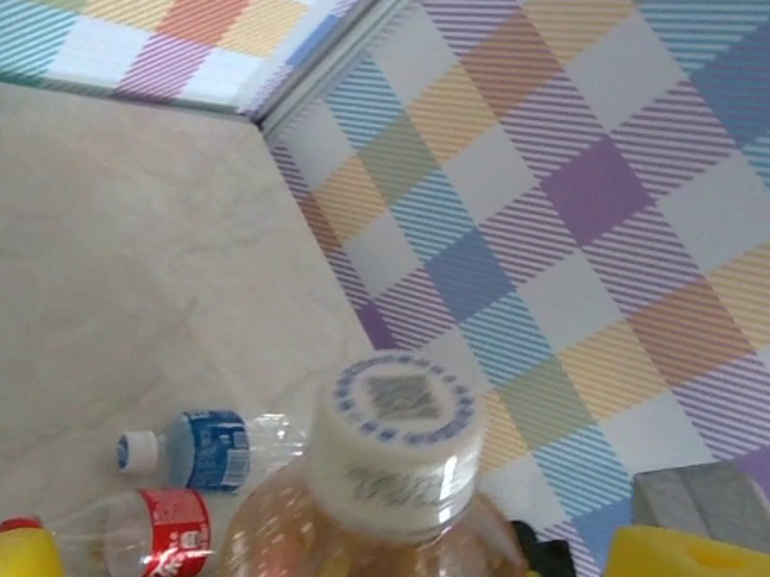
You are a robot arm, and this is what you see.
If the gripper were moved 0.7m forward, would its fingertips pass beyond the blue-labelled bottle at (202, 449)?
yes
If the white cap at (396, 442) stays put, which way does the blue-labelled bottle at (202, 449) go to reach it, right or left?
right
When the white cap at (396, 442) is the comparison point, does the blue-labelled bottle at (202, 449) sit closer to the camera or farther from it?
farther
